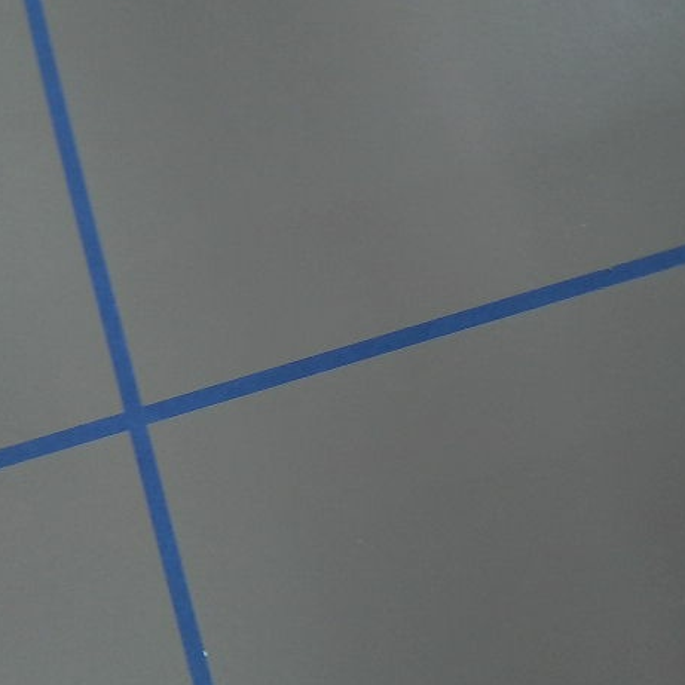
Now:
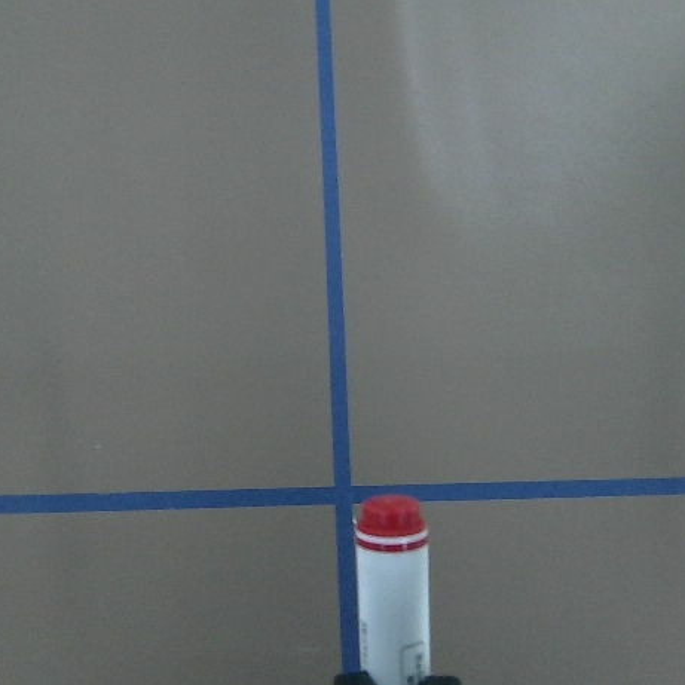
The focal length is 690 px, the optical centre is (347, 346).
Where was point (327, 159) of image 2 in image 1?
out of view
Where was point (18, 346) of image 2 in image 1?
[434, 159]
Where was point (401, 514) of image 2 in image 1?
out of view
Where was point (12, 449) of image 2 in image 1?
[470, 260]
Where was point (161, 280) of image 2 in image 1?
[550, 48]
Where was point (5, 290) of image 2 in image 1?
[396, 105]
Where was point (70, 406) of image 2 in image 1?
[510, 203]
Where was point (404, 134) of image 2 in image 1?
out of view
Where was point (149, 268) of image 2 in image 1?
[533, 39]
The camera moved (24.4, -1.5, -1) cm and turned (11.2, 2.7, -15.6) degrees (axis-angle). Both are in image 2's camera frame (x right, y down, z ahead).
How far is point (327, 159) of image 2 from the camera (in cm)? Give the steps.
Same point in image 1: out of view, so can't triangulate
Depth ≈ 46.1 cm
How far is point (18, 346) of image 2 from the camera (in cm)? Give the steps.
Same point in image 1: (434, 159)
Lens distortion: small
With the camera's turn undone = (434, 159) rotated by (-11.2, -2.7, 15.6) degrees = (427, 322)
Disparity in x = 427 - 18 = 409 px
Pixels from centre = 427 - 347 = 80 px
Depth = (focal length · move right - pixels from centre · move ahead) / disparity = (690 · 24.4 - 80 · (-1)) / 409 = (16836 - (-80)) / 409 = 16916 / 409 = 41.4 cm
